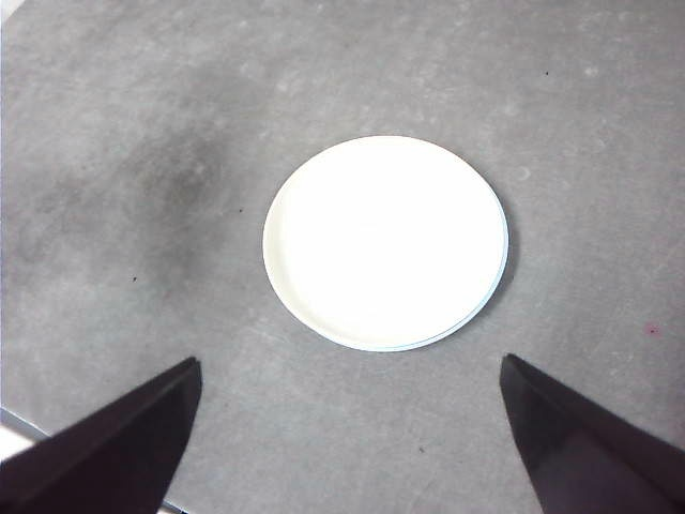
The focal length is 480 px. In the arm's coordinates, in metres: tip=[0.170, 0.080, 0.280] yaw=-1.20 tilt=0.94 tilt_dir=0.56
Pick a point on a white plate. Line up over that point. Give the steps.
White plate: at (385, 241)
Going straight down, the gripper lands at: (441, 485)
Error right in the picture: about -0.031 m
Error up in the picture: about 0.200 m
Picture right, in the arm's axes = (cos(yaw), sin(yaw)) = (cos(-1.20), sin(-1.20)) = (0.362, -0.932)
Picture up, in the arm's axes = (-sin(yaw), cos(yaw)) = (0.932, 0.362)
Move = error right * picture right + error up * picture up = -0.031 * (0.362, -0.932) + 0.200 * (0.932, 0.362) = (0.175, 0.101) m
New position = tip + move = (0.170, 0.080) + (0.175, 0.101) = (0.345, 0.181) m
Length of the move = sqrt(0.175^2 + 0.101^2) = 0.202 m
Lined up before moving (within 0.02 m)? 0.202 >= 0.02, so no
